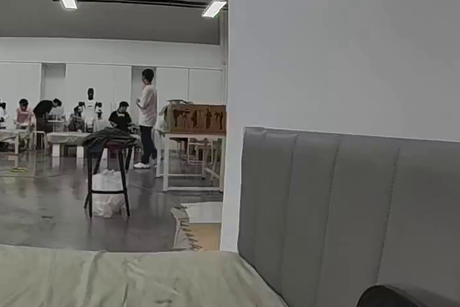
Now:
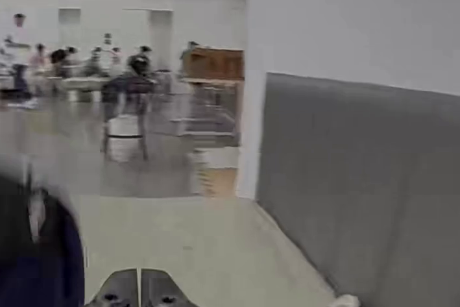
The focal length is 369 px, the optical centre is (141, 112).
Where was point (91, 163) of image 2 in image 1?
[75, 219]
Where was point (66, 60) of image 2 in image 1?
[50, 114]
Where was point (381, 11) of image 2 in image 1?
[355, 63]
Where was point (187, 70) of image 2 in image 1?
[169, 125]
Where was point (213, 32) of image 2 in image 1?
[195, 89]
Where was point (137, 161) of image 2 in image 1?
[120, 217]
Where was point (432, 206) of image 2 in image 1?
[410, 249]
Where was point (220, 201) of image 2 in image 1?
[204, 255]
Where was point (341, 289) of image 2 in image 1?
out of view
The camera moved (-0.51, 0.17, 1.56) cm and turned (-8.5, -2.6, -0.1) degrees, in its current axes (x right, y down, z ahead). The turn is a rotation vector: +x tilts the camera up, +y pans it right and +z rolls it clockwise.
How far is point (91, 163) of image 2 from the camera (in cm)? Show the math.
Match in image 1: (75, 219)
Lens distortion: small
With the camera's turn undone = (75, 219) rotated by (8.5, 2.6, 0.1) degrees = (94, 161)
Disparity in x = 94 - 91 = 3 px, too small to triangulate
Depth by eye: about 326.9 cm
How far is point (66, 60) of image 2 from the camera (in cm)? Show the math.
Match in image 1: (50, 114)
Lens distortion: small
With the camera's turn undone = (50, 114) rotated by (8.5, 2.6, 0.1) degrees = (67, 59)
Disparity in x = 67 - 66 = 1 px, too small to triangulate
Depth by eye: about 723.9 cm
